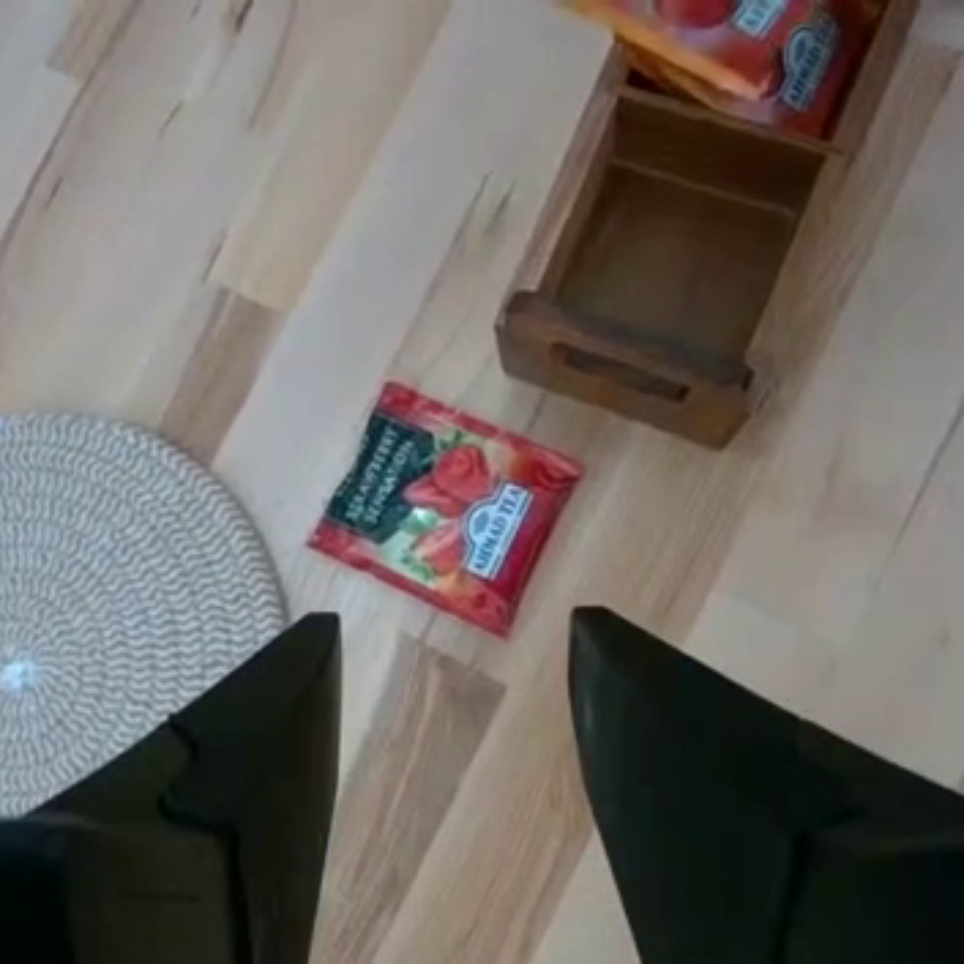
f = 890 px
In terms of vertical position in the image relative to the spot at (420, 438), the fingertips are further down.
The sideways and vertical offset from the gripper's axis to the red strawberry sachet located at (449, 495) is 13mm to the right and 46mm down.
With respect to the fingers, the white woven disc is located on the left.
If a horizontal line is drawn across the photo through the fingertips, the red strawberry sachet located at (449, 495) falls above it.
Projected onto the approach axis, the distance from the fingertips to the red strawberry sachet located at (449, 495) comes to 189mm.
